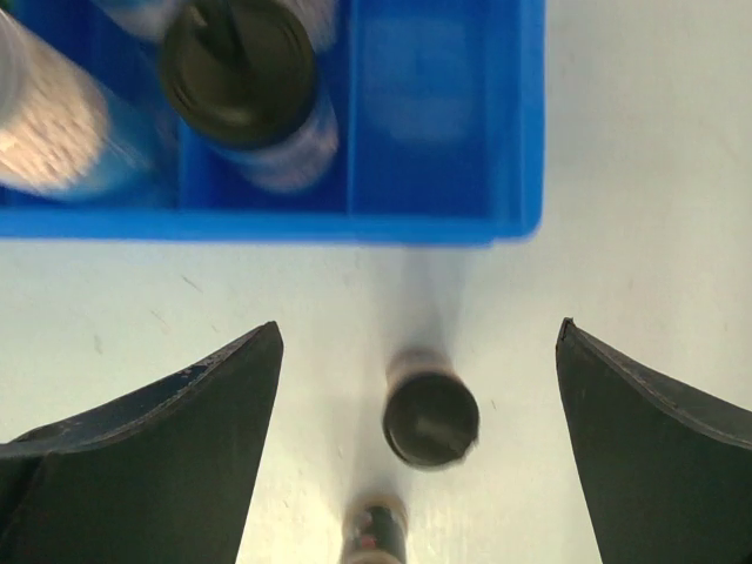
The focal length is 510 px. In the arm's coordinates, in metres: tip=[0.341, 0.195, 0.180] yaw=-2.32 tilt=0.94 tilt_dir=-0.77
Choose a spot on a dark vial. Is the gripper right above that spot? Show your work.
Dark vial: pixel (243, 88)
Going straight down, the gripper lands at: (412, 321)
Gap right in the image ≈ -0.067 m
Gap up in the image ≈ 0.094 m
Image right, in the arm's axes = (cos(yaw), sin(yaw)) = (cos(-2.32), sin(-2.32)) = (-0.681, -0.732)
Image up, in the arm's axes = (-sin(yaw), cos(yaw)) = (0.732, -0.681)
Move = gap right · image right + gap up · image up = -0.067 · (-0.681, -0.732) + 0.094 · (0.732, -0.681) = (0.114, -0.015) m
New position = tip + move = (0.341, 0.195) + (0.114, -0.015) = (0.455, 0.180) m
Length of the move = √(0.114² + (-0.015)²) = 0.115 m
Lined up (within 0.02 m)? 0.115 ≥ 0.02, so no
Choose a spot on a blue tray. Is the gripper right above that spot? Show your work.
Blue tray: pixel (434, 64)
Going straight down, the gripper lands at: (412, 321)
Gap right in the image ≈ 0.014 m
Gap up in the image ≈ 0.160 m
Image right, in the arm's axes = (cos(yaw), sin(yaw)) = (cos(-2.32), sin(-2.32)) = (-0.681, -0.732)
Image up, in the arm's axes = (-sin(yaw), cos(yaw)) = (0.732, -0.681)
Move = gap right · image right + gap up · image up = 0.014 · (-0.681, -0.732) + 0.160 · (0.732, -0.681) = (0.108, -0.119) m
New position = tip + move = (0.341, 0.195) + (0.108, -0.119) = (0.449, 0.076) m
Length of the move = √(0.108² + (-0.119)²) = 0.161 m
Lined up (within 0.02 m)? 0.161 ≥ 0.02, so no
